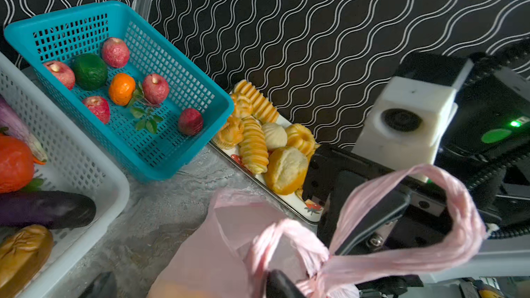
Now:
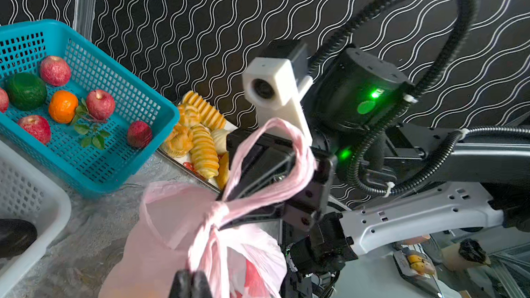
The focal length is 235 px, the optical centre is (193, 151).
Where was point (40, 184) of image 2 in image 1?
[103, 166]
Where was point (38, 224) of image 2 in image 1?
[97, 201]
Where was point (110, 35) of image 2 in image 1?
[167, 17]
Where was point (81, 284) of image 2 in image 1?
[131, 261]
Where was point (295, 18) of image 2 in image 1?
[378, 4]
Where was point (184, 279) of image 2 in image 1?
moved
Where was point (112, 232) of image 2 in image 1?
[160, 216]
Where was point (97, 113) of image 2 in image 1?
[152, 97]
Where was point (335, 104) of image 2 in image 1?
moved
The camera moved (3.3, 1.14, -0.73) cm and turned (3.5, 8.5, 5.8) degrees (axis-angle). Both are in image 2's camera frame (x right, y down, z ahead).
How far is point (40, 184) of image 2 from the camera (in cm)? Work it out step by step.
Match in image 1: (103, 166)
Lens distortion: small
Without the rotation = (103, 166) rotated by (-3.5, -8.5, -5.8) degrees = (62, 194)
Shift in x = 62 − 40 = 22 px
Pixels from centre = 62 − 193 = -131 px
Depth = (focal length × move right − pixels from centre × move ahead) ÷ shift = (235 × 3.3 − (-131) × (-0.73)) ÷ 22 = (775.5 − 95.63) ÷ 22 = 679.87 ÷ 22 = 30.9 cm
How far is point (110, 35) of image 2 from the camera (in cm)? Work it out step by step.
Match in image 1: (167, 17)
Lens distortion: small, but non-square pixels can throw off triangulation
Depth ≈ 71.4 cm
